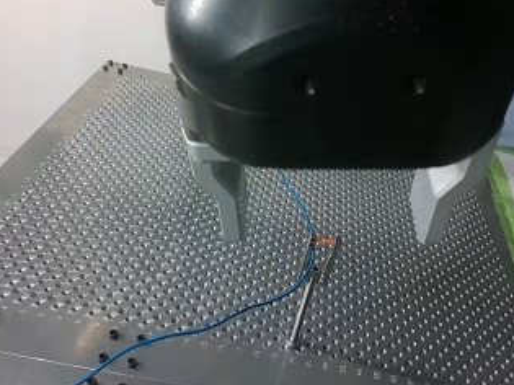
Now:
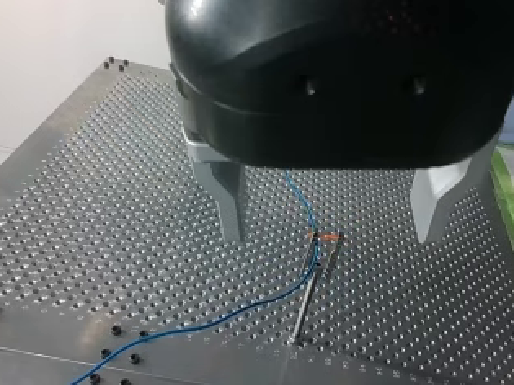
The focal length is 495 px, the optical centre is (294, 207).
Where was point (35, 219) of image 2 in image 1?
[33, 222]
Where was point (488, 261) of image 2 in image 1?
[486, 266]
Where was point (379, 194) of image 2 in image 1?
[377, 198]
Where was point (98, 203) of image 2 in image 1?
[96, 206]
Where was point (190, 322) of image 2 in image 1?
[187, 326]
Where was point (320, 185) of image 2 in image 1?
[318, 188]
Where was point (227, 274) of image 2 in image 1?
[225, 278]
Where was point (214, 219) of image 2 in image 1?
[212, 222]
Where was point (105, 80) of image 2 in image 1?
[104, 84]
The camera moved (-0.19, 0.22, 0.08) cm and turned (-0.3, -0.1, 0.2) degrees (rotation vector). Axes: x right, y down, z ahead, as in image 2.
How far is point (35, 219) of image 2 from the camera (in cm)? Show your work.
In image 1: (33, 222)
Lens distortion: small
Corrected for the turn = (33, 222) rotated by (0.3, 0.1, -0.2) degrees = (34, 220)
Parallax in x = 34 - 35 = -1 px, too small to triangulate
Depth ~ 65.0 cm
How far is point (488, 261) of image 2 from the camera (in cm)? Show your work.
In image 1: (486, 266)
Lens distortion: small
Corrected for the turn = (486, 266) rotated by (0.3, 0.1, -0.2) degrees = (487, 263)
Parallax in y = 263 - 261 = 2 px, too small to triangulate
Depth ~ 76.4 cm
